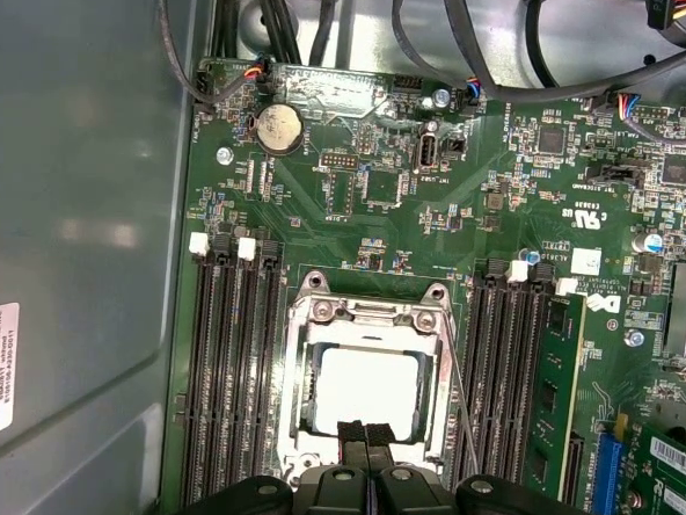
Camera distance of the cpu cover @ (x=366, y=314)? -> 20.4 cm.
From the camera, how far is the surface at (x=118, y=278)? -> 15.8 cm.
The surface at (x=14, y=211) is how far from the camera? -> 10.3 cm.
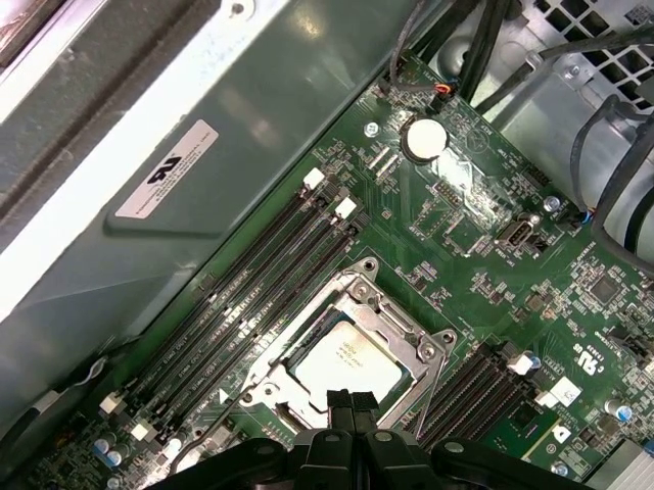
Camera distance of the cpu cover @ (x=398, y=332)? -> 20.4 cm.
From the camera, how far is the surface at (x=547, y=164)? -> 22.0 cm.
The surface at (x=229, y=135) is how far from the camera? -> 11.2 cm.
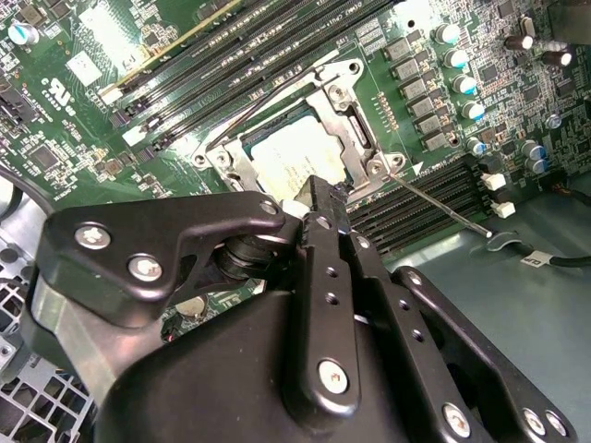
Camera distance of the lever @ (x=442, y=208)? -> 21.7 cm.
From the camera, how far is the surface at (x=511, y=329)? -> 16.7 cm.
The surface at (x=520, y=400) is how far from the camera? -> 8.0 cm.
